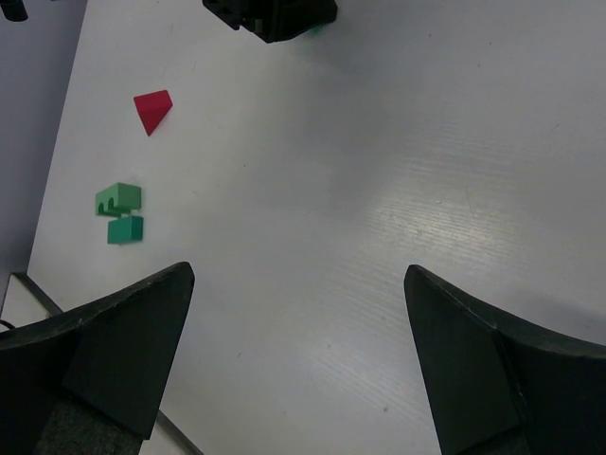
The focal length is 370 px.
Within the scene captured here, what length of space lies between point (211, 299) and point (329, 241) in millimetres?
149

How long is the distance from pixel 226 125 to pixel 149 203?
0.506ft

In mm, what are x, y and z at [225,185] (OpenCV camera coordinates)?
(-87, -40, 379)

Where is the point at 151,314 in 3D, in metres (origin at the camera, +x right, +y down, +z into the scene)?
(-0.049, 0.027, 0.113)

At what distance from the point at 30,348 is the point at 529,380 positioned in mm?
89

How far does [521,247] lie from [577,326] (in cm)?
5.0

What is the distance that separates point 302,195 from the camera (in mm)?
320

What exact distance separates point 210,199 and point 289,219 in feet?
0.362

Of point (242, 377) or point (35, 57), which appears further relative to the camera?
point (35, 57)

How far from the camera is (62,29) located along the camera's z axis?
2.179 feet

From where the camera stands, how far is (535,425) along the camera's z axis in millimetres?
64

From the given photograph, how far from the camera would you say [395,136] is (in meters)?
0.276

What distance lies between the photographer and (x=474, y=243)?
0.235 meters

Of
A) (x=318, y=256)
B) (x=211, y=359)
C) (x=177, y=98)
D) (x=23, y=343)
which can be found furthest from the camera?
(x=177, y=98)

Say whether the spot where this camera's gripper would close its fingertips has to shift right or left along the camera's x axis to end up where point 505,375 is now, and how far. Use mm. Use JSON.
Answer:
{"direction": "right", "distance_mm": 44}

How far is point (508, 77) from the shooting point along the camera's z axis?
0.234m

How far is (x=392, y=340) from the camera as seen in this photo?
25.9 cm

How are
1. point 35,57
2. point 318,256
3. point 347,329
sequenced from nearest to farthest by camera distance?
point 347,329 < point 318,256 < point 35,57

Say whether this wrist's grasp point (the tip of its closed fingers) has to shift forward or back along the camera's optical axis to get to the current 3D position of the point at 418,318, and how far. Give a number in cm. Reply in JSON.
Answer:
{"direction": "back", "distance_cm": 2.0}

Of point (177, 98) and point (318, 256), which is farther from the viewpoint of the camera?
point (177, 98)

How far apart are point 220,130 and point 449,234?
0.263 metres

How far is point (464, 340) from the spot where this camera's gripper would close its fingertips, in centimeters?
7.3

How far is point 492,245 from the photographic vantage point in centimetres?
22.9

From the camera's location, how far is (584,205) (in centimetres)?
20.4

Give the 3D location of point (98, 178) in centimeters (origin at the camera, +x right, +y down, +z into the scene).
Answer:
(-31.8, -6.9, 54.9)

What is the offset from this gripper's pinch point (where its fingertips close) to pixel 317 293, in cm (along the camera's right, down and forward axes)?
(1.1, 3.6, 15.1)

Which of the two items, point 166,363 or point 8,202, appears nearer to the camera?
point 166,363
